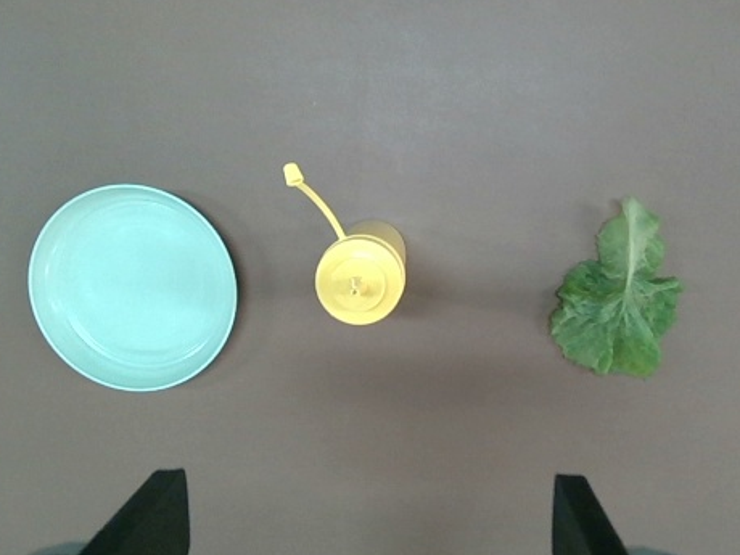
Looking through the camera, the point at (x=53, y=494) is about 67.4 cm away.
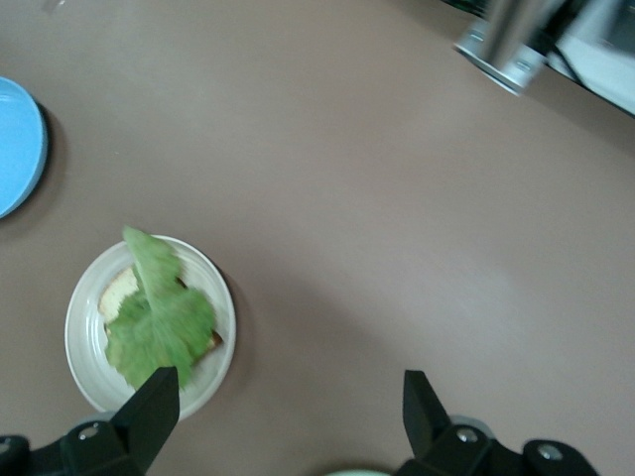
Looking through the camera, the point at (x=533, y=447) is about 9.8 cm away.
